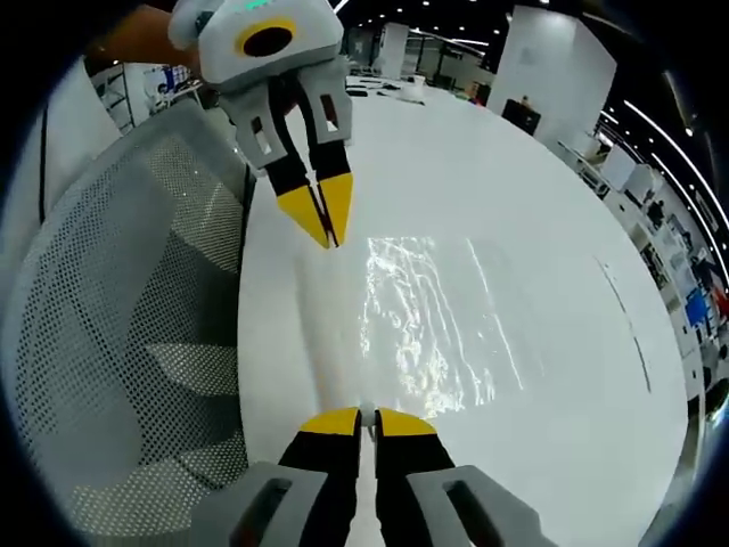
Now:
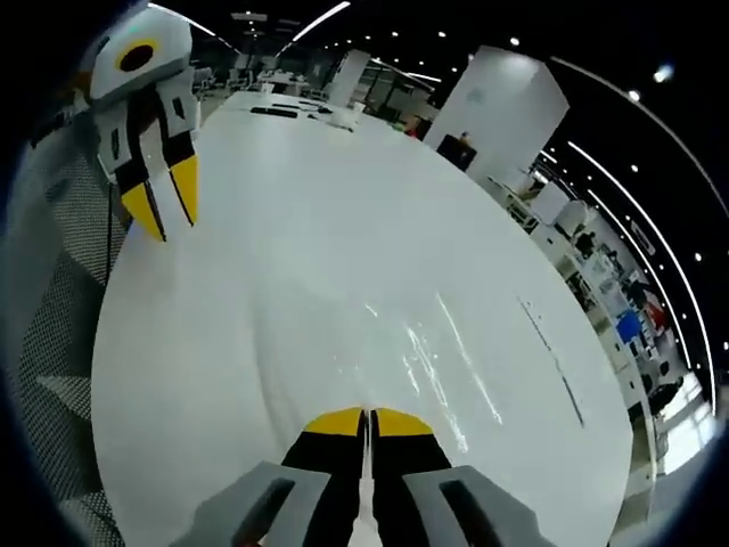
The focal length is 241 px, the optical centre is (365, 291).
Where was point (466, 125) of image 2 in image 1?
[524, 88]
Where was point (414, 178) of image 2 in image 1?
[492, 146]
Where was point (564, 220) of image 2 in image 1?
[633, 186]
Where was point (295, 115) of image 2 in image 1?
[365, 94]
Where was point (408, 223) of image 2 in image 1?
[499, 189]
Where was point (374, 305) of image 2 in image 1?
[487, 257]
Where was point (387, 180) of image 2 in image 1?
[471, 150]
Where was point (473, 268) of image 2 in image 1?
[557, 229]
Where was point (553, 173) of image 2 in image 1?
[616, 135]
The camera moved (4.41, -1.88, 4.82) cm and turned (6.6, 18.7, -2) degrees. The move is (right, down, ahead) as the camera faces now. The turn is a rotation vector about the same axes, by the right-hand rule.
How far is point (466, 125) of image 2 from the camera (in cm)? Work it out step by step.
Match in image 1: (524, 88)
Lens distortion: too large to triangulate
Depth by eye ≈ 196.2 cm
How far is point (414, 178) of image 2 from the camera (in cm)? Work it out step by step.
Match in image 1: (492, 146)
Lens distortion: too large to triangulate
Depth by eye ≈ 57.6 cm
